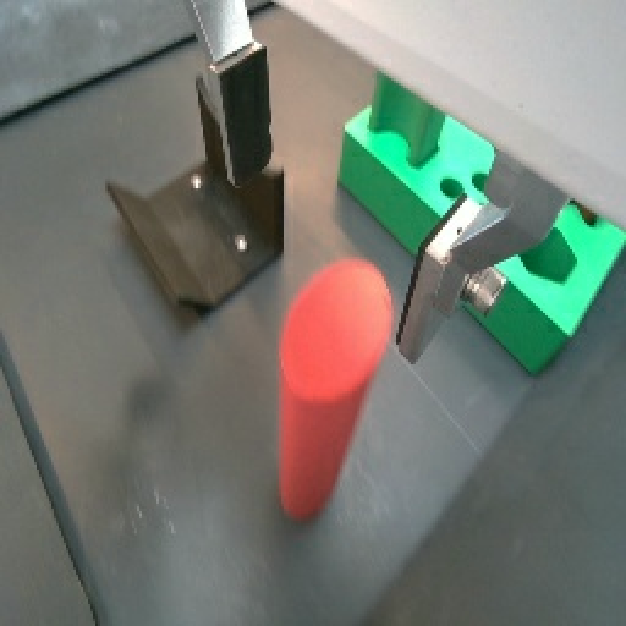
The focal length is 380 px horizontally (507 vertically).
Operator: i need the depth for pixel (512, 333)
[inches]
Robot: Approx. 12.3 inches
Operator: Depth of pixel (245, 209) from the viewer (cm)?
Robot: Approx. 36.2 centimeters
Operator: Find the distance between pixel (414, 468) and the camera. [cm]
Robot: Approx. 27.8 centimeters
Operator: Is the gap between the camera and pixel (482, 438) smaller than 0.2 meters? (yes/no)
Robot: No
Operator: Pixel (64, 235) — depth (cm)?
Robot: Approx. 35.0 centimeters
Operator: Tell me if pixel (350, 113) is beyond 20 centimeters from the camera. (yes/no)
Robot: Yes
